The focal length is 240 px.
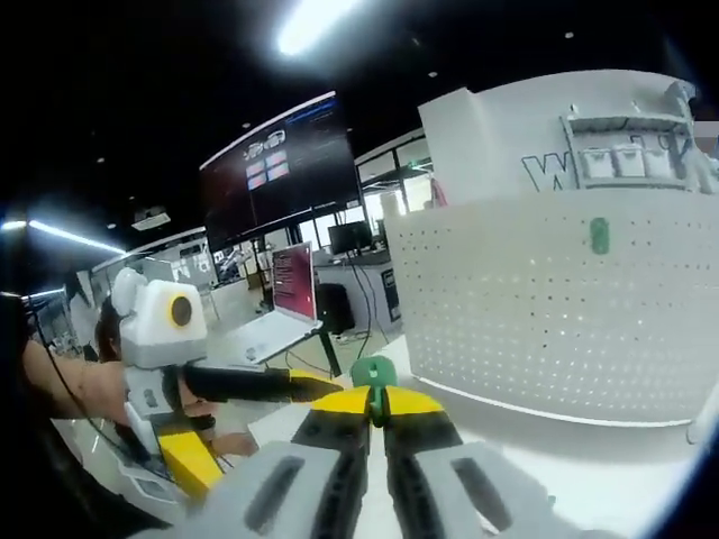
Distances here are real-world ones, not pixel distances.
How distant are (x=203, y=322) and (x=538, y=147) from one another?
2.935 m

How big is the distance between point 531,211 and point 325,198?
488 millimetres

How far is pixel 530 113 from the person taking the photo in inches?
67.96

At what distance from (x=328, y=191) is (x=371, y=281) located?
1959 mm

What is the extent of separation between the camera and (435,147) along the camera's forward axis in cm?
257.0

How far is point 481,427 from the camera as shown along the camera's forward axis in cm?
32.7

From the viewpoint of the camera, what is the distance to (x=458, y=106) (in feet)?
7.047

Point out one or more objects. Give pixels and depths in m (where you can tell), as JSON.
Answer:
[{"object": "small green hook", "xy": [374, 372]}, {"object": "shelf rack", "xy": [624, 146]}, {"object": "white partition wall", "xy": [506, 135], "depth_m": 2.054}, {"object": "pegboard", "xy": [539, 303], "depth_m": 0.274}, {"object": "large dark wall screen", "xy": [275, 168], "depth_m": 0.597}, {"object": "black monitor", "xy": [348, 237], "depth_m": 2.984}]

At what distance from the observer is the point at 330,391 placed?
0.185 meters

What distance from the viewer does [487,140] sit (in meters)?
2.108

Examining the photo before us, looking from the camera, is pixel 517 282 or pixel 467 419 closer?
pixel 517 282

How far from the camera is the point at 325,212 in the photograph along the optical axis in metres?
0.609

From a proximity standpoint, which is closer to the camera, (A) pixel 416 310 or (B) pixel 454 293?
(B) pixel 454 293

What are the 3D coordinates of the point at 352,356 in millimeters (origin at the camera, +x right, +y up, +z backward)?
(-209, -779, -2182)

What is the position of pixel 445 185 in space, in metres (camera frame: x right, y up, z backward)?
(0.867, 1.090, -2.657)

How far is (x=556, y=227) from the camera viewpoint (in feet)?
0.757

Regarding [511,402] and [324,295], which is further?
[324,295]

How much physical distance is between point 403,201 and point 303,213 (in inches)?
146.05
